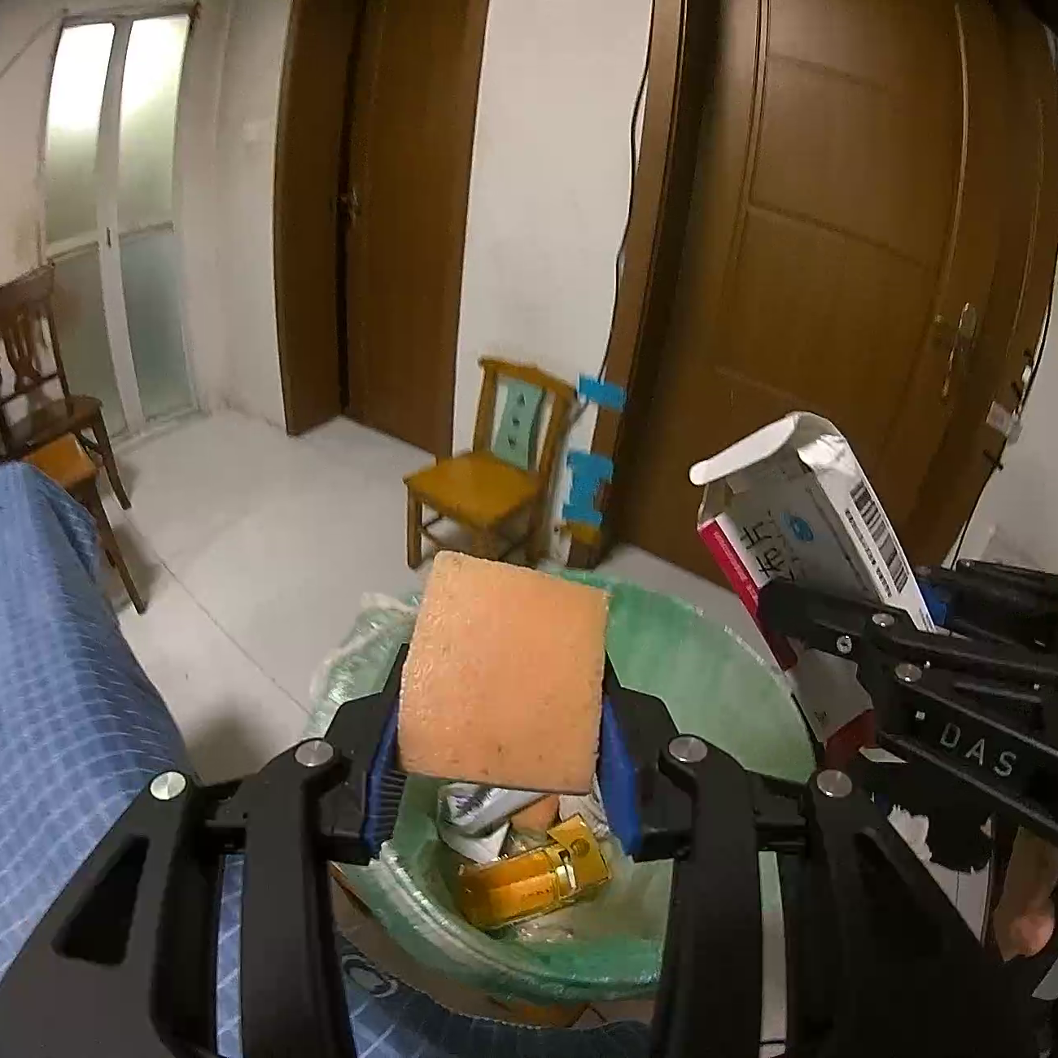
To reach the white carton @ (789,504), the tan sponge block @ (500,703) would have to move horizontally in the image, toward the right.
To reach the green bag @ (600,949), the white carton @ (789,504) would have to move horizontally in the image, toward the left.
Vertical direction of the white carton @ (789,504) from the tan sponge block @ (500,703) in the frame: up
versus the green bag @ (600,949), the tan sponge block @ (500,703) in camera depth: closer
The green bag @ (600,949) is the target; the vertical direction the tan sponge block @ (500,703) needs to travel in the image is down.
